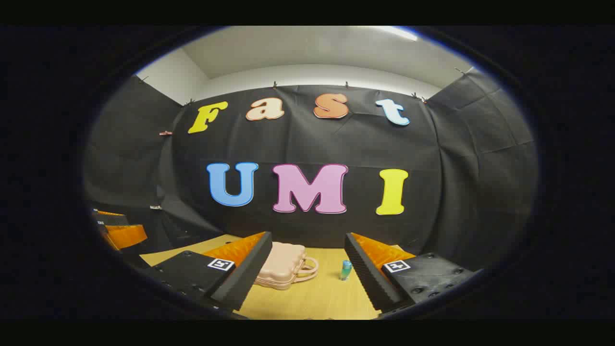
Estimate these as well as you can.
Query: 180 mm: is the small blue-green bottle at pixel x=346, y=270 farther than that from the camera? Reply YES or NO.
Result: YES.
Query: What's the depth to the suitcase at pixel x=285, y=264? A rough figure will do.
Result: 440 mm.
Query: distance from camera to pixel x=387, y=227? A rough figure will do.
Result: 708 mm.
Query: Where along the depth axis is pixel x=256, y=94, counting from the camera? A rough figure will do.
Result: 873 mm.
